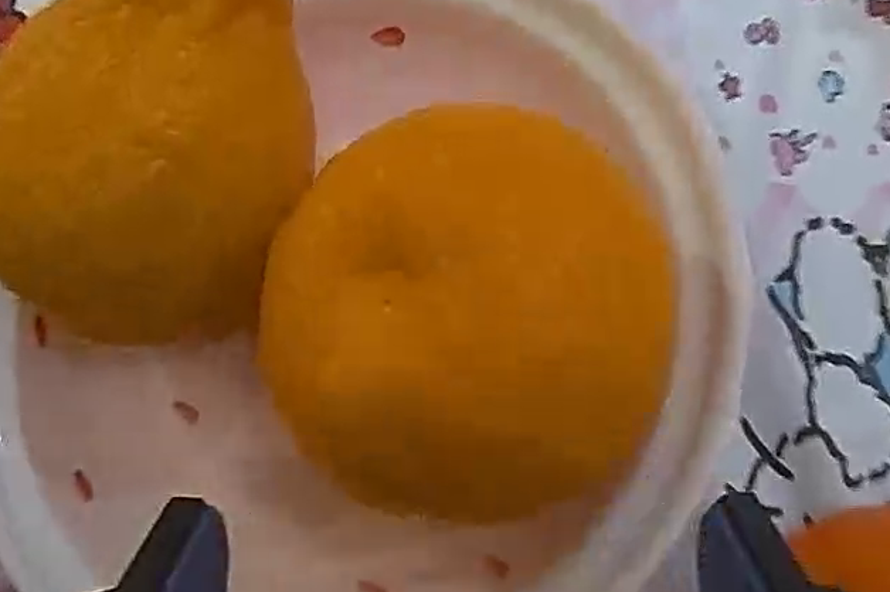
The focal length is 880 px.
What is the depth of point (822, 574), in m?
0.129
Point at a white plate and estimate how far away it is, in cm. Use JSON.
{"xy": [710, 254], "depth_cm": 17.8}
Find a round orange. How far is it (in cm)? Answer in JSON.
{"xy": [469, 312], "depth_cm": 14.1}
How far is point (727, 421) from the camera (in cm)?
16.5
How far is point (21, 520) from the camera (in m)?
0.197
